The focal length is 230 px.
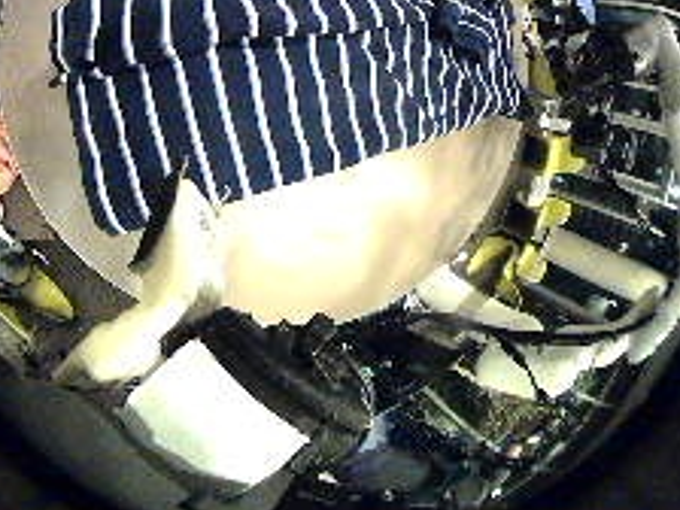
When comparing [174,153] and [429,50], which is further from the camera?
[429,50]

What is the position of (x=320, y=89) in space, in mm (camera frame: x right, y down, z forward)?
(-15, -136, 158)

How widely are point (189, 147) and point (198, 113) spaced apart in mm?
27

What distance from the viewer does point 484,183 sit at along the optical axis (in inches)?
16.51

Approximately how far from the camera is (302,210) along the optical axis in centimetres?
23.1

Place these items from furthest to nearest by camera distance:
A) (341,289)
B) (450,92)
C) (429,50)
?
(341,289) > (450,92) > (429,50)

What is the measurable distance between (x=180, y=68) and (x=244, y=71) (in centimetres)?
5.0

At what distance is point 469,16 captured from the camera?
0.492ft

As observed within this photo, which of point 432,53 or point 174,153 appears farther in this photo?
point 432,53

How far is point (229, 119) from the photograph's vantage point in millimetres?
140

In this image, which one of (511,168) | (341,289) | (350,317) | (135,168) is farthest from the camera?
(511,168)

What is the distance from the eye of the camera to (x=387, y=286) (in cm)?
40.1

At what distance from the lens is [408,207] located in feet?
1.04

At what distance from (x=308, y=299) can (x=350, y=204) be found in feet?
0.45

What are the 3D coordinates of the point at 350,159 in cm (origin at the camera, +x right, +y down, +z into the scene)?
(1.1, -8.7, 20.4)

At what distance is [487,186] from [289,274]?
425 millimetres

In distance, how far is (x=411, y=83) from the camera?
0.641 feet

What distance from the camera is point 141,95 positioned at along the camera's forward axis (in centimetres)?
9.7

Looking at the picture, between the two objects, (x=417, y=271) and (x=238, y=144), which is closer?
(x=238, y=144)

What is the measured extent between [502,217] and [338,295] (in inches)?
125.39

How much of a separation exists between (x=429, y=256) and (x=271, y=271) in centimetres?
28.7

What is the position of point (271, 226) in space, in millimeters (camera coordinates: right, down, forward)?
(-66, -25, 224)

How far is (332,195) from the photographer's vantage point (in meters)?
0.24
